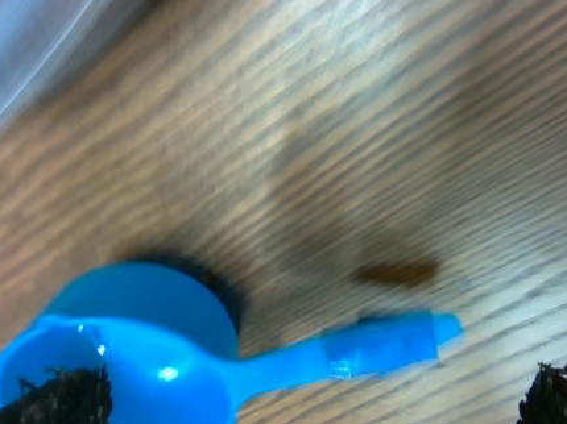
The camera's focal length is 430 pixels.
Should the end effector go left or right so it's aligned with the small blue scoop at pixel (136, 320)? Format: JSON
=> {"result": "left"}
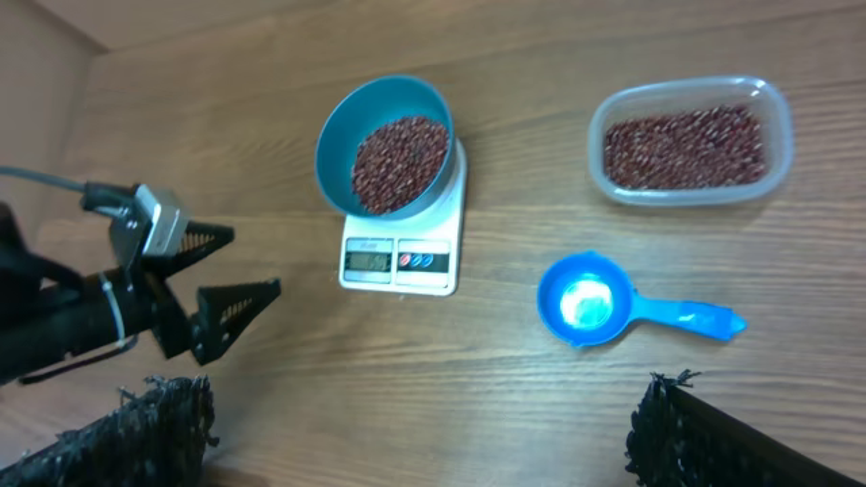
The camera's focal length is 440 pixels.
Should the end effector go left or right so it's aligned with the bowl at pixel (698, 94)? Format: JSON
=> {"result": "right"}
